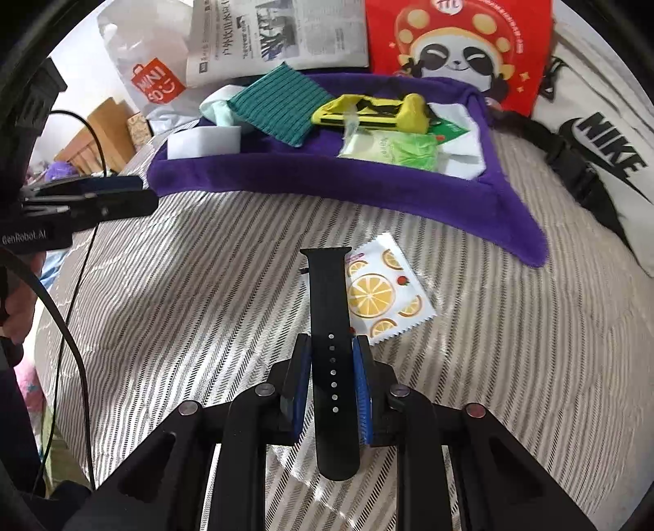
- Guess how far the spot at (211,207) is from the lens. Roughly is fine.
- 210 millimeters
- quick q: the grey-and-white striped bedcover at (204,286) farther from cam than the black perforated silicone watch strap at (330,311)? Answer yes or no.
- Yes
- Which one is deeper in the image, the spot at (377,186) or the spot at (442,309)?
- The spot at (377,186)
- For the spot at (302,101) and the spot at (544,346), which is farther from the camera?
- The spot at (302,101)
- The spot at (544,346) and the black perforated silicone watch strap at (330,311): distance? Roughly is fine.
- 142 millimeters
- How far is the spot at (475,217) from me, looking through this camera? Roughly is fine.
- 147 millimeters
